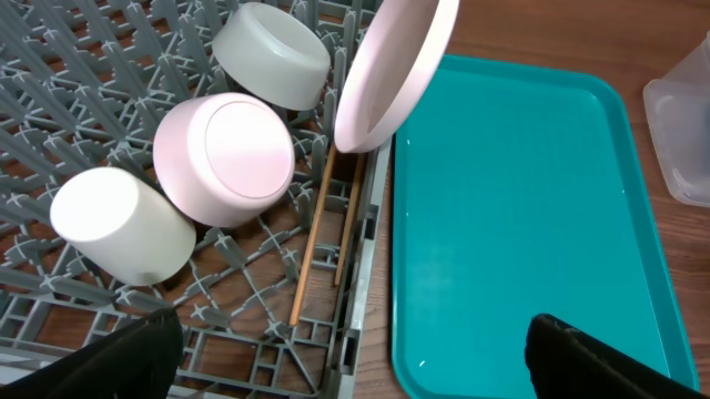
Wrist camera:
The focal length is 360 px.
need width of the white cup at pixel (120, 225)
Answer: 0.065 m
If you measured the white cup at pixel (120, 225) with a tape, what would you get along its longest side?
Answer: 0.103 m
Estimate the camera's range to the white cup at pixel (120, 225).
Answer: 0.239 m
